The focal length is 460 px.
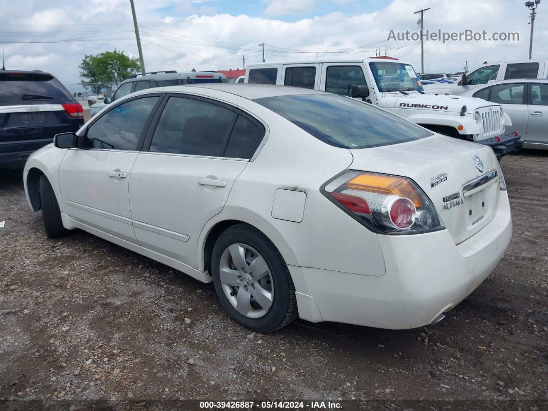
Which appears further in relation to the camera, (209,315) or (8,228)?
(8,228)

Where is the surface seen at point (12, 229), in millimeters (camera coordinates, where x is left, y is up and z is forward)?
(3063, -284, 5383)

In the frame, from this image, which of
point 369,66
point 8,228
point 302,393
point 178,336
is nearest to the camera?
point 302,393

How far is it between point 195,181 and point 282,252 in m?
0.87

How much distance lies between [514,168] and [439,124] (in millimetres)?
2651

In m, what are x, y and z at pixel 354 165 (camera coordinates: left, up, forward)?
(-0.43, 0.22, 2.47)

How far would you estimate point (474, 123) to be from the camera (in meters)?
6.09

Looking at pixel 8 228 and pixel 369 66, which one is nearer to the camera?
pixel 8 228

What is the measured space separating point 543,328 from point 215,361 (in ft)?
6.79

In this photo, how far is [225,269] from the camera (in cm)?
301

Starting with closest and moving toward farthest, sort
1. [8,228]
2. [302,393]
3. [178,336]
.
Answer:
[302,393] < [178,336] < [8,228]

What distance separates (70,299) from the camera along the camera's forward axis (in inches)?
141

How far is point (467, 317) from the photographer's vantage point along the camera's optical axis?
309 centimetres

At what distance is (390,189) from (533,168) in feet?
22.6

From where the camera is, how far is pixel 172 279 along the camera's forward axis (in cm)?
388

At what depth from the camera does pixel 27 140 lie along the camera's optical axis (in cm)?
673

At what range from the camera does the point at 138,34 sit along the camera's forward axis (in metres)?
27.4

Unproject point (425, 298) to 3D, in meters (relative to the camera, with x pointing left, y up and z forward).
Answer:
(-0.74, -0.45, 2.26)

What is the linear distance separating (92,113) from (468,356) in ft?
53.8

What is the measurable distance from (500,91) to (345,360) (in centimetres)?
806

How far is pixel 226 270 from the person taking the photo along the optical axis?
9.84 ft

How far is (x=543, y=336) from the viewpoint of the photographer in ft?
9.27
